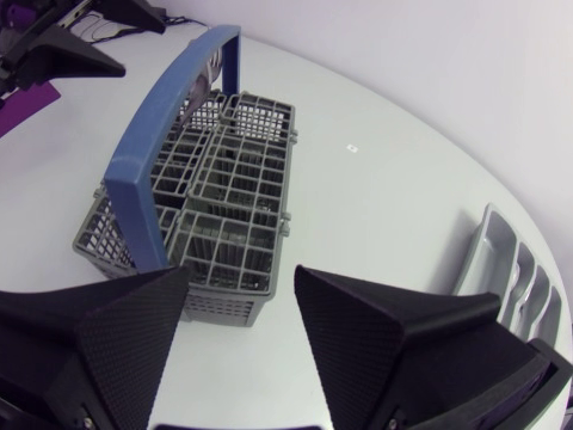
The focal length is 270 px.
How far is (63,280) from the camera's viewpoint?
23.4 cm

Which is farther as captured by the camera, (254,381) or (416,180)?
(416,180)

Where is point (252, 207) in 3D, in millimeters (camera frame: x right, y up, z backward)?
(-24, 6, -193)

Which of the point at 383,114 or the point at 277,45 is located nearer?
the point at 383,114

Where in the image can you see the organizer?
(505, 281)

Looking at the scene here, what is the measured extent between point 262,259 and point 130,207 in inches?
3.99

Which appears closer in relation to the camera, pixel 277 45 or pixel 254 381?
pixel 254 381

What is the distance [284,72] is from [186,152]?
47.3 centimetres

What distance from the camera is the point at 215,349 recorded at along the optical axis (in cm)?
24.1

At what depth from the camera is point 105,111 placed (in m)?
0.413

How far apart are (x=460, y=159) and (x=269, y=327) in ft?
1.787

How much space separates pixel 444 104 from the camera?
1.749ft

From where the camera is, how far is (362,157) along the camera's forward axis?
0.447 metres

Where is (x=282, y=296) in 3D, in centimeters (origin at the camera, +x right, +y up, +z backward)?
(-0.3, -8.9, -28.7)

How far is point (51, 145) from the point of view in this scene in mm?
343

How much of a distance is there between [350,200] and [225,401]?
30.3 cm

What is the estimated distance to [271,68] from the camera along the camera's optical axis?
0.589 m

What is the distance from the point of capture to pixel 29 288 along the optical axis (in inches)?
8.34
